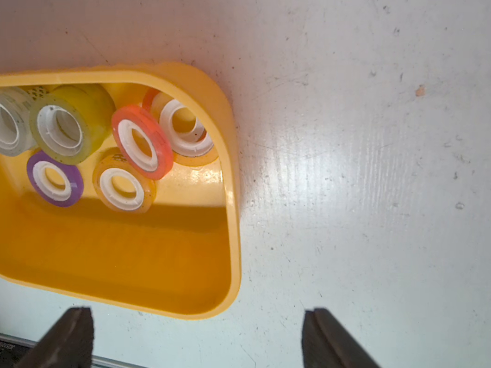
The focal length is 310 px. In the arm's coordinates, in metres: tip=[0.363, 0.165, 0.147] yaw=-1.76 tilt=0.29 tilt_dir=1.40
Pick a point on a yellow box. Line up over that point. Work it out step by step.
Yellow box: at (158, 261)
Where the gripper would land: (266, 138)
Error right in the picture ≈ -0.075 m
Error up in the picture ≈ -0.104 m
Picture right, in the arm's axes = (cos(yaw), sin(yaw)) = (cos(-1.76), sin(-1.76)) = (-0.188, -0.982)
Picture up, in the arm's axes = (-sin(yaw), cos(yaw)) = (0.982, -0.188)
Move = error right * picture right + error up * picture up = -0.075 * (-0.188, -0.982) + (-0.104) * (0.982, -0.188) = (-0.088, 0.093) m
New position = tip + move = (0.363, 0.165) + (-0.088, 0.093) = (0.275, 0.258) m
Length of the move = sqrt((-0.088)^2 + 0.093^2) = 0.128 m
Lined up before the move (within 0.02 m)? 0.128 >= 0.02, so no
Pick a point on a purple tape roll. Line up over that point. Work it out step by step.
Purple tape roll: at (59, 195)
Where the gripper would land: (266, 138)
Error right in the picture ≈ -0.183 m
Error up in the picture ≈ -0.079 m
Picture right, in the arm's axes = (cos(yaw), sin(yaw)) = (cos(-1.76), sin(-1.76)) = (-0.188, -0.982)
Picture up, in the arm's axes = (-sin(yaw), cos(yaw)) = (0.982, -0.188)
Move = error right * picture right + error up * picture up = -0.183 * (-0.188, -0.982) + (-0.079) * (0.982, -0.188) = (-0.043, 0.195) m
New position = tip + move = (0.363, 0.165) + (-0.043, 0.195) = (0.320, 0.360) m
Length of the move = sqrt((-0.043)^2 + 0.195^2) = 0.200 m
Lined up before the move (within 0.02 m)? 0.200 >= 0.02, so no
